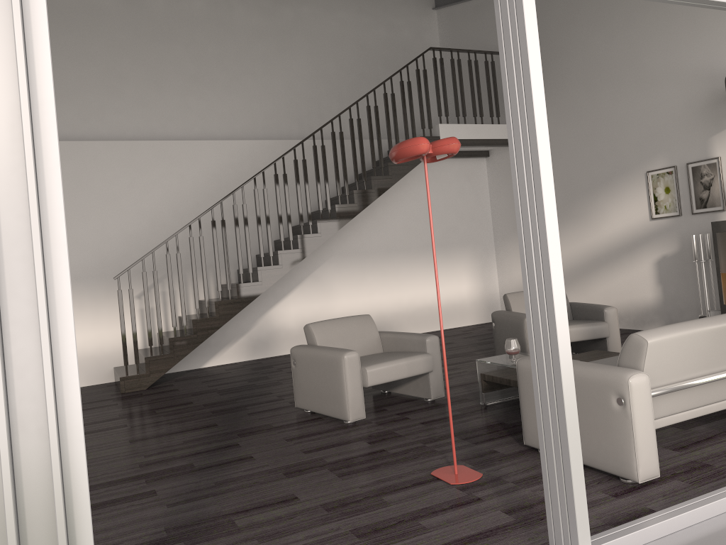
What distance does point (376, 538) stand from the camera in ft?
8.82

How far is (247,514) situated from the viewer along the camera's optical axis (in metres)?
3.10

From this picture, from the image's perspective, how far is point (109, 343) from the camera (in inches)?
306

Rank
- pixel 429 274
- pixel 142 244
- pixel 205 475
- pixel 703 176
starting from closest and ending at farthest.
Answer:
pixel 205 475
pixel 703 176
pixel 142 244
pixel 429 274

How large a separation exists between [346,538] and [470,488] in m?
0.75

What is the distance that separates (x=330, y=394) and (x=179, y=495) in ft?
4.94

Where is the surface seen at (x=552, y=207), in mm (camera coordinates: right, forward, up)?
(657, 2178, 141)

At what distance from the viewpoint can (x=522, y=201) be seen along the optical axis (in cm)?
226

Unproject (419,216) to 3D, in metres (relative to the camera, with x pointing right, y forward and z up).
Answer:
(0.88, 9.76, 0.49)

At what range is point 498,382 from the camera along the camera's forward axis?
15.1 feet

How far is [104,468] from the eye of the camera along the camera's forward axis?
4106 mm

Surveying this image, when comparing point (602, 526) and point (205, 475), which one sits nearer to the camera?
point (602, 526)

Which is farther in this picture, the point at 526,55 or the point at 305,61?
the point at 305,61

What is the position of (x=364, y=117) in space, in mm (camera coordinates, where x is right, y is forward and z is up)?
(30, 10586, 2200)

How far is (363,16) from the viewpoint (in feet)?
35.1

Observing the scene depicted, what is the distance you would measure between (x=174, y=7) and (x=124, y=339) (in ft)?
17.0

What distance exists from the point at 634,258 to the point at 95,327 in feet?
22.0

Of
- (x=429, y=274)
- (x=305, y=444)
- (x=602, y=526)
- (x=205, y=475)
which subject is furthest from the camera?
(x=429, y=274)

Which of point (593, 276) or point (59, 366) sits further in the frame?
point (593, 276)

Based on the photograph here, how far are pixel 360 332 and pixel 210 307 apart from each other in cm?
281

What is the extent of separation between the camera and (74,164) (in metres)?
7.73

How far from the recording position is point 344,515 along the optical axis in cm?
296

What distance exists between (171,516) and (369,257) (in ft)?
21.0
